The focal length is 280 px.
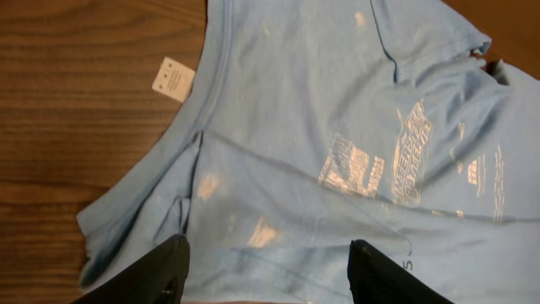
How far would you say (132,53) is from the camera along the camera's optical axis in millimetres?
187

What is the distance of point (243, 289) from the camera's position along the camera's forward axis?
0.209 m

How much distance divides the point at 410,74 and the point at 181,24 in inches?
9.92

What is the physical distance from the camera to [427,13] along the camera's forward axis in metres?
0.336

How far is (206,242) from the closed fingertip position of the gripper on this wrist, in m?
0.118

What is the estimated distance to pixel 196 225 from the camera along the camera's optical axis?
19.7cm

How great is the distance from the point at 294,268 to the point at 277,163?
90 millimetres

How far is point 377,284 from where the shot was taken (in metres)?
0.072

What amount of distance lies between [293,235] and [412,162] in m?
0.166

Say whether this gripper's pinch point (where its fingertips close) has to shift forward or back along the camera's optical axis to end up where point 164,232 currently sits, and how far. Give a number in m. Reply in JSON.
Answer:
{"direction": "forward", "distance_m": 0.092}

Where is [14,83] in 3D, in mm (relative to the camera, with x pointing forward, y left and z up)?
(158, 149, 41)

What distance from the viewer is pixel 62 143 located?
0.544 feet

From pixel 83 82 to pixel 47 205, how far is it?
0.256ft

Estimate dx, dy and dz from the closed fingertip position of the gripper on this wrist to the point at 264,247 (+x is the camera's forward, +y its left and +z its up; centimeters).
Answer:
(12.4, 0.4, -4.2)

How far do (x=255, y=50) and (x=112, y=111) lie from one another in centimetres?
11.8

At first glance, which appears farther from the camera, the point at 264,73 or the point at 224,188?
the point at 264,73

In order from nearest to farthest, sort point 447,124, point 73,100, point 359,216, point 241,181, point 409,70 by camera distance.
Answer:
point 73,100 < point 241,181 < point 359,216 < point 409,70 < point 447,124

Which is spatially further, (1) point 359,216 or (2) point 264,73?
(1) point 359,216

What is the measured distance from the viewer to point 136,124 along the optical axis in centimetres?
18.5

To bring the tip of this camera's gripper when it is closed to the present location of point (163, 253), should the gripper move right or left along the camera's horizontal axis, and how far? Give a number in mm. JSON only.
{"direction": "left", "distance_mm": 29}

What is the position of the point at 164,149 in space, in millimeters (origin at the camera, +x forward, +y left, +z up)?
(191, 75, 2)

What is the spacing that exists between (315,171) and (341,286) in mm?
109

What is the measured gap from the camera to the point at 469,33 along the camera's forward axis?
37.5 cm

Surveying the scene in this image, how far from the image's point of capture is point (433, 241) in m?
0.310

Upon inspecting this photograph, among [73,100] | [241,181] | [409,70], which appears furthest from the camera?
[409,70]

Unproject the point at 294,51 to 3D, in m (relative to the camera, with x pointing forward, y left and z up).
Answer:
(0.245, -0.020, 0.090)

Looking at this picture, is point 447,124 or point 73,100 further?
point 447,124
